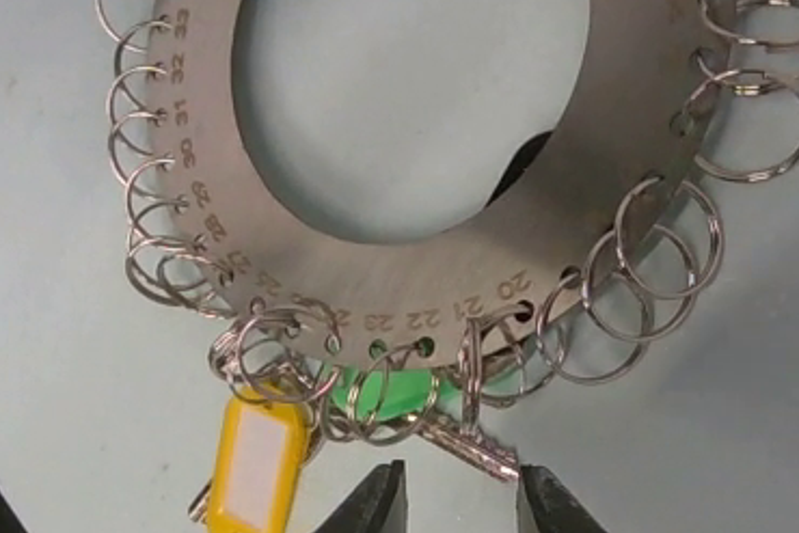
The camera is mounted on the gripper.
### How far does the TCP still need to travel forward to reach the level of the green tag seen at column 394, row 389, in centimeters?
4.3cm

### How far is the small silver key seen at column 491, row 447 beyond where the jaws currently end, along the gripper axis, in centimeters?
2.8cm

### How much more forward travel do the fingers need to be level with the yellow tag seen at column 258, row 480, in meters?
0.036m

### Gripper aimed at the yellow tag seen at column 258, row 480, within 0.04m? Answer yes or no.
No

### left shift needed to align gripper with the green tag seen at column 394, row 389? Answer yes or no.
Yes

